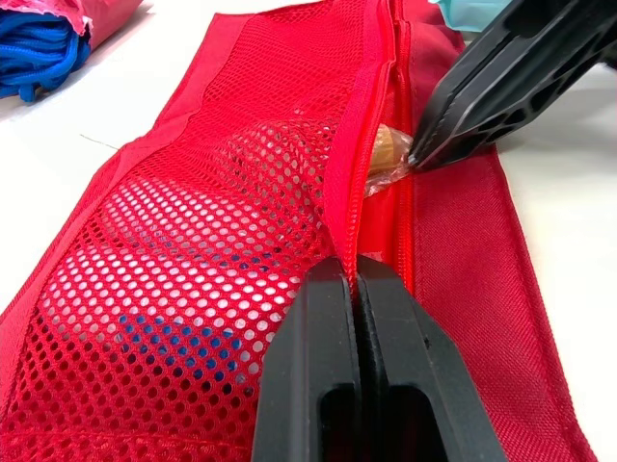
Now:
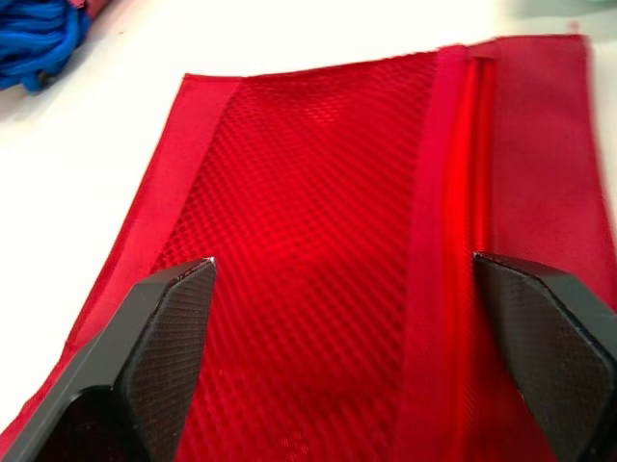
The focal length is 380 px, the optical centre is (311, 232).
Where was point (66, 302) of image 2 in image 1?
[25, 250]
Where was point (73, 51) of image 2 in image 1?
[69, 73]
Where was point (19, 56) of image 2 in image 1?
[21, 69]
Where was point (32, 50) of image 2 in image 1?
[33, 65]
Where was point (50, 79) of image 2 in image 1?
[45, 94]
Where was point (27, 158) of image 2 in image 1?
[12, 150]
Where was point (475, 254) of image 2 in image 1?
moved
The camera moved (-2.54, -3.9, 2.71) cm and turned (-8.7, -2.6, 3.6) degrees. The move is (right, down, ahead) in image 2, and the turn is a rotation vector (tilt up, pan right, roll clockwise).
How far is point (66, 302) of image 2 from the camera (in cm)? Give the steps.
In image 1: (25, 250)
Lens distortion: small
Corrected for the turn = (25, 250) rotated by (8.7, 2.6, -3.6) degrees = (51, 209)
Disparity in y = 209 - 302 = -93 px
Pixels from centre = 209 - 232 = -23 px
Depth = (focal length * move down - pixels from centre * move ahead) / disparity = (380 * (-3.9) - (-23) * 2.71) / (-93) = (-1482 - (-62.33)) / (-93) = -1419.67 / (-93) = 15.3 cm
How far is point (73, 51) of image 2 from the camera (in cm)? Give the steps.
In image 1: (69, 73)
Lens distortion: small
Corrected for the turn = (69, 73) rotated by (8.7, 2.6, -3.6) degrees = (64, 22)
Disparity in y = 22 - 51 = -29 px
Pixels from centre = 22 - 232 = -210 px
Depth = (focal length * move down - pixels from centre * move ahead) / disparity = (380 * (-3.9) - (-210) * 2.71) / (-29) = (-1482 - (-569.1)) / (-29) = -912.9 / (-29) = 31.5 cm
